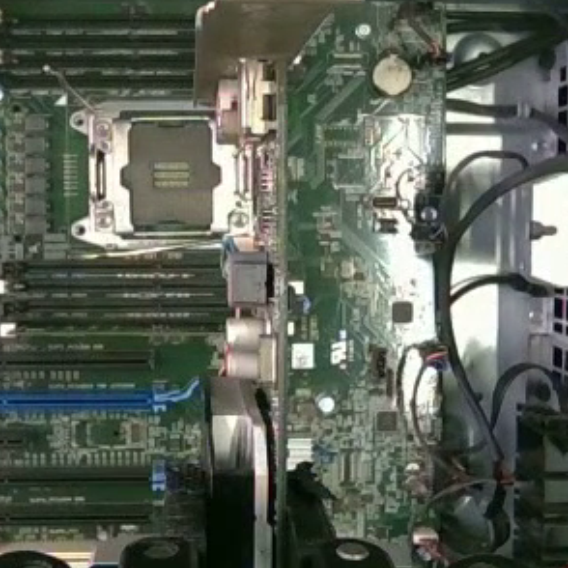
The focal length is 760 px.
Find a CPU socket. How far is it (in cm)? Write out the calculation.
Location: (165, 184)
Edges: (90, 177), (237, 174)
Size in the image = √((237 - 90)² + (177 - 174)²) = 147 px
Actual size ≈ 7.5 cm
Distance = focal length · actual size / size in the image = 760 · 7.5 / 147 = 38.8 cm
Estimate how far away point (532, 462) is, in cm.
34.5
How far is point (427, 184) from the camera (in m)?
0.397
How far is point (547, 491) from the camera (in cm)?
33.3
